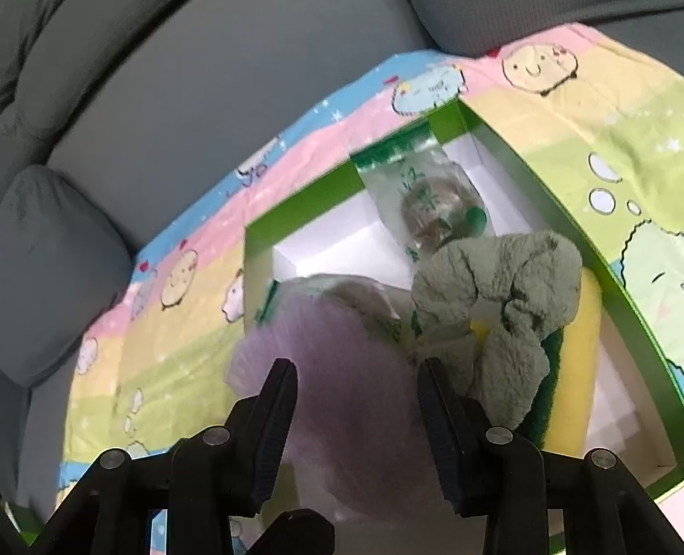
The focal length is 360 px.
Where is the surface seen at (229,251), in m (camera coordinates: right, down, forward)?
(-0.146, -0.033, 0.450)

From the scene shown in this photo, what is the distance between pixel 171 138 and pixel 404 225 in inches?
20.85

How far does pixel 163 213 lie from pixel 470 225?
633 mm

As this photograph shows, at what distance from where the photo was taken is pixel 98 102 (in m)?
0.510

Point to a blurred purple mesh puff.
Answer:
(345, 378)

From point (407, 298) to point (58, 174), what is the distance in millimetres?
794

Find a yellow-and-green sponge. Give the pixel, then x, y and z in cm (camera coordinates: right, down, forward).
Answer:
[574,390], at (9.3, 4.6, 11.9)

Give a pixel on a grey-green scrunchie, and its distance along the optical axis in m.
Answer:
(498, 308), 0.135 m

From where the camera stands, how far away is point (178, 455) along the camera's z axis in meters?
0.067

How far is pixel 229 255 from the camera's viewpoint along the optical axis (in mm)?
441

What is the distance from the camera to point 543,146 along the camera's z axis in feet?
0.857

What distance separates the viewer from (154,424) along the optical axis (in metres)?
0.358

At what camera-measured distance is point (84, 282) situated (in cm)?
56.0

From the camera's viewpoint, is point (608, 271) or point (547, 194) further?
point (547, 194)

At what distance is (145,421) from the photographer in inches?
14.63

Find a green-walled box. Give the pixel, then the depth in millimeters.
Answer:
(646, 340), 104 millimeters

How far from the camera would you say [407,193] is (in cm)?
23.0

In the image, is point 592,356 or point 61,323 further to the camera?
point 61,323

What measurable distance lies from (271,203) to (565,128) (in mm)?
350

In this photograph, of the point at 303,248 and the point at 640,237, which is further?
the point at 303,248

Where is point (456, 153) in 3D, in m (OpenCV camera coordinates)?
(0.090, -0.099, 0.265)
